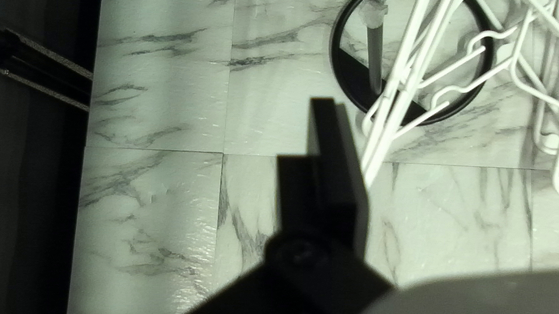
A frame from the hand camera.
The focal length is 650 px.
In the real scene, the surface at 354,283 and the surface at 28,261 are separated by 78.8 cm, point to point.
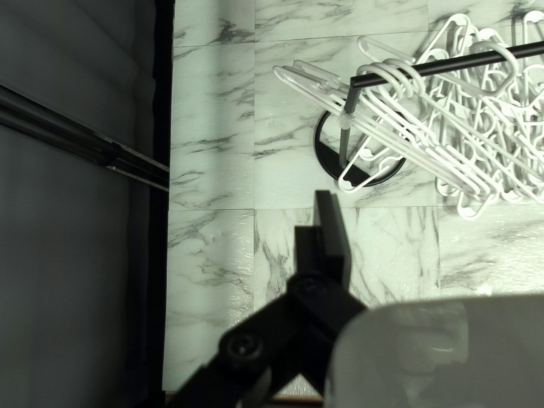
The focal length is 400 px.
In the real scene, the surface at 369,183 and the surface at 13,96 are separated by 52.8 cm, point to point.
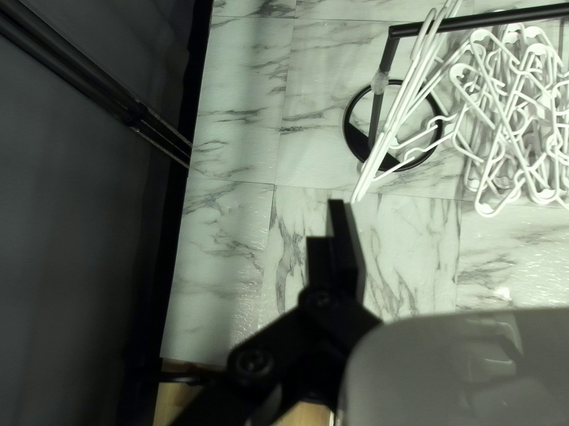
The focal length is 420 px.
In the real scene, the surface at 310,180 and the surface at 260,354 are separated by 64.4 cm, point to point.
